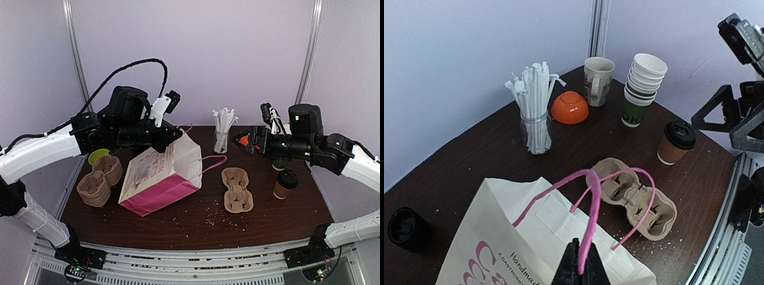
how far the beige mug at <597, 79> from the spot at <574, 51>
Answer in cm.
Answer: 29.2 cm
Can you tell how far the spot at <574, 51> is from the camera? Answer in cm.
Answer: 72.4 cm
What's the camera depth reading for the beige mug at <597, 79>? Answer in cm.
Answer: 52.0 cm
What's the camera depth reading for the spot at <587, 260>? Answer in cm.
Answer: 7.2 cm
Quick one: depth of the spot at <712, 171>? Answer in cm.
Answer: 50.6 cm
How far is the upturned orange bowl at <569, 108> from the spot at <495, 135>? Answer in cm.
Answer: 22.6 cm
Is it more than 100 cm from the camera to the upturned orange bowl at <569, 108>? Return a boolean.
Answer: False
